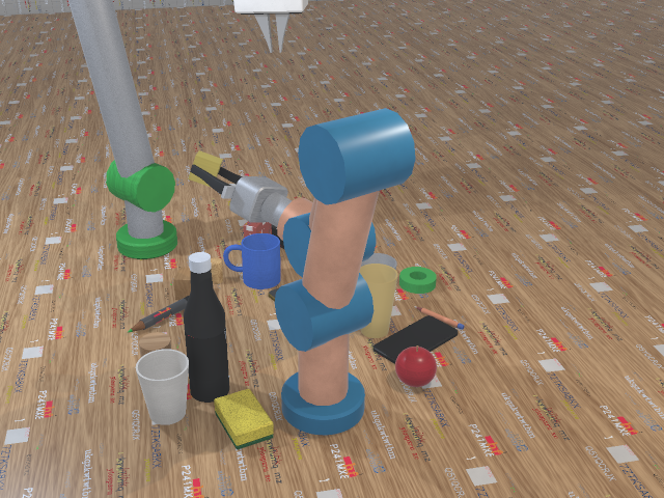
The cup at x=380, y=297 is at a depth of 125 cm.
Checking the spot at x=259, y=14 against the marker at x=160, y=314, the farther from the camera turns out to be the spot at x=259, y=14.
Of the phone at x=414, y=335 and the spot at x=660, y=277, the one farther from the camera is the spot at x=660, y=277.
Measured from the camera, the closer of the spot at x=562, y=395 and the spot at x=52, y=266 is the spot at x=562, y=395.
